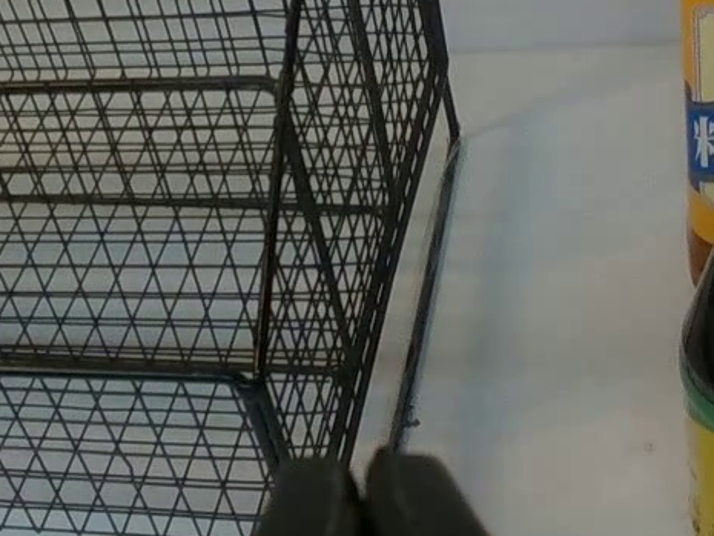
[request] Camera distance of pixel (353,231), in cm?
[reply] 48.7 centimetres
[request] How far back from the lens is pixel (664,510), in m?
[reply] 0.434 metres
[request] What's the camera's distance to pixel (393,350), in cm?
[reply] 50.2 centimetres
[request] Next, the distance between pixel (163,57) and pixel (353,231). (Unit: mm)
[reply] 199 millimetres
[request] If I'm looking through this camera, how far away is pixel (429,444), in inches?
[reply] 18.5 inches
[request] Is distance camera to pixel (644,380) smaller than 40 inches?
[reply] yes
